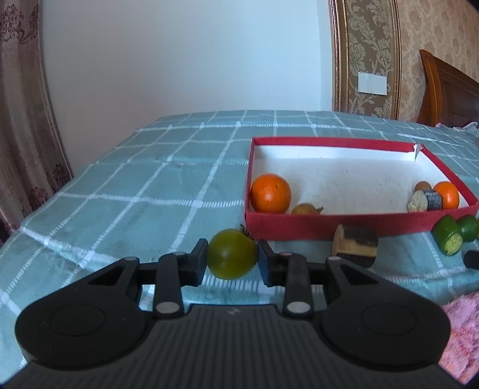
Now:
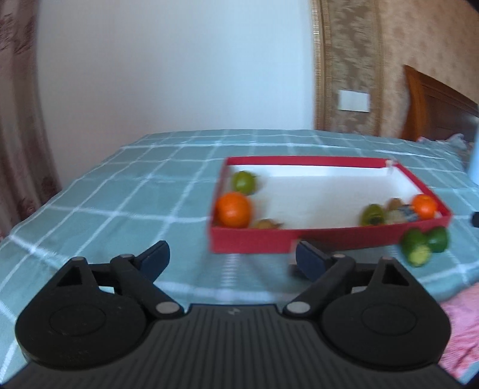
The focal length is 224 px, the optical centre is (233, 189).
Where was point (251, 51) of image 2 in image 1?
[267, 31]
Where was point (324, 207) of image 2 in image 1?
[357, 191]
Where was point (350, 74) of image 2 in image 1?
[368, 57]
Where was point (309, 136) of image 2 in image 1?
[331, 118]
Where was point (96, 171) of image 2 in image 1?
[111, 155]
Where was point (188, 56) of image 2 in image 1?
[202, 37]
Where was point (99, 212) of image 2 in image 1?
[117, 199]
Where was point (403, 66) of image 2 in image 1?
[420, 51]
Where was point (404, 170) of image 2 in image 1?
[429, 156]
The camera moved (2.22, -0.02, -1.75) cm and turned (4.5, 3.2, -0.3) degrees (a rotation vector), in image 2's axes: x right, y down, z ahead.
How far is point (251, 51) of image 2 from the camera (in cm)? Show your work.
In image 1: (267, 31)
Lens distortion: too large to triangulate
Depth ≈ 76.7 cm
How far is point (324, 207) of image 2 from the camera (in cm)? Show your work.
In image 1: (357, 191)
Lens distortion: too large to triangulate
Depth ≈ 27.6 cm
